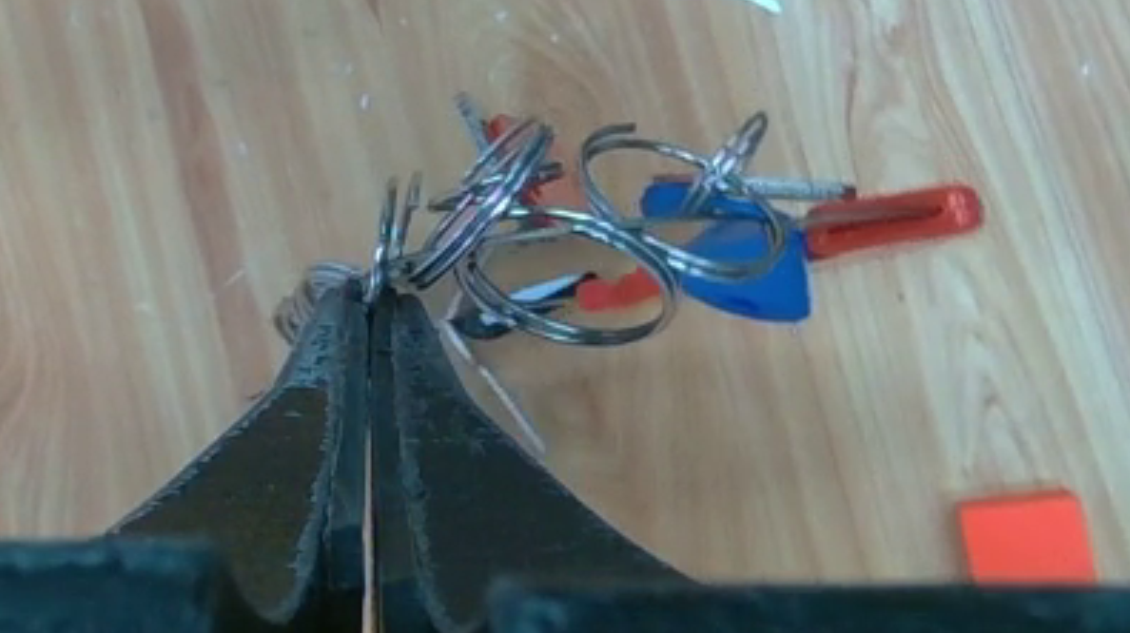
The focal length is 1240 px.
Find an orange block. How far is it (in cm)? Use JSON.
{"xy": [1022, 531], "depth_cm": 26.9}
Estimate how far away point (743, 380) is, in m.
0.30
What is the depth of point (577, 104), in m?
0.32
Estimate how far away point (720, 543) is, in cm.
30.3
